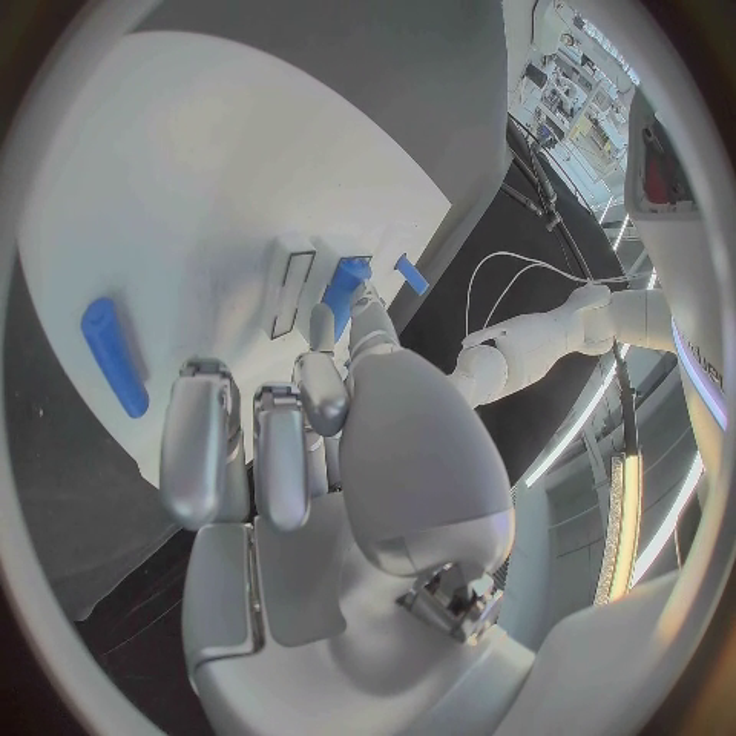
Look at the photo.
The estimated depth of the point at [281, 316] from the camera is 12.3 cm.
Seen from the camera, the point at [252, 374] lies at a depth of 15.7 cm.
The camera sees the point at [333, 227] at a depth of 12.2 cm.
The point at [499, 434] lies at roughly 74.5 cm from the camera.
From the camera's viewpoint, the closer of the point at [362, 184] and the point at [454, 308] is the point at [362, 184].
